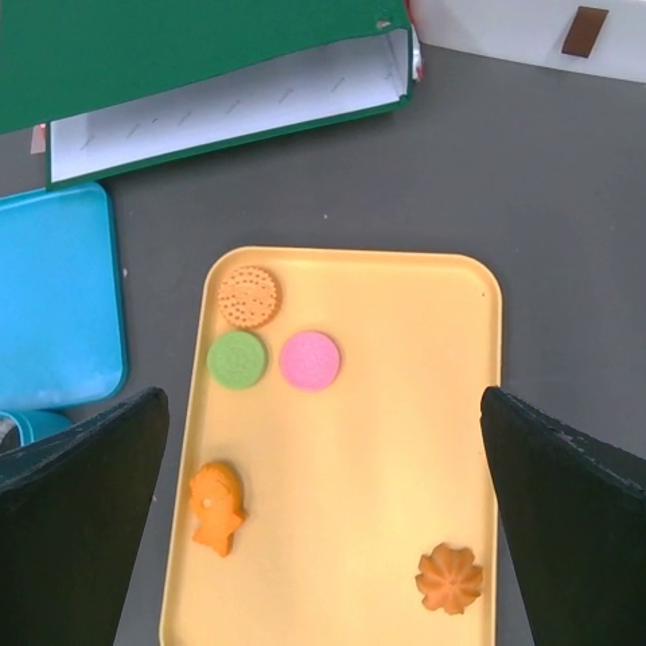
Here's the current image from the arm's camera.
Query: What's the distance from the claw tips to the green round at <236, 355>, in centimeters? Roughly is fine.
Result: The green round at <236, 355> lies roughly 25 cm from the fingertips.
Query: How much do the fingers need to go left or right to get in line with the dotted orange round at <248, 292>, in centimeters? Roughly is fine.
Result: With respect to the gripper tips, the lateral displacement of the dotted orange round at <248, 292> is 6 cm left.
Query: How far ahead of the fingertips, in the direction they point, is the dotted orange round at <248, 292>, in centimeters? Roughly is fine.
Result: For the fingertips to be even with the dotted orange round at <248, 292>, the arm must advance 20 cm.
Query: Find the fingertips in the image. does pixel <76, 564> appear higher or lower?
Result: In the image, pixel <76, 564> appears lower than the fingertips.
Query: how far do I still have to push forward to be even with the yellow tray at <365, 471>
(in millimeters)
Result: Moving straight along its axis, the tool tip reaches the level of the yellow tray at <365, 471> after 81 mm.
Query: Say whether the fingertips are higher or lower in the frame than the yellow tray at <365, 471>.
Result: In the frame, the fingertips appear higher than the yellow tray at <365, 471>.
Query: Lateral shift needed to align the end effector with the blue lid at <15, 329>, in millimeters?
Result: To be in line with the blue lid at <15, 329>, the fingertips should slide 256 mm left.
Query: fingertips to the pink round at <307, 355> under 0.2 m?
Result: No.
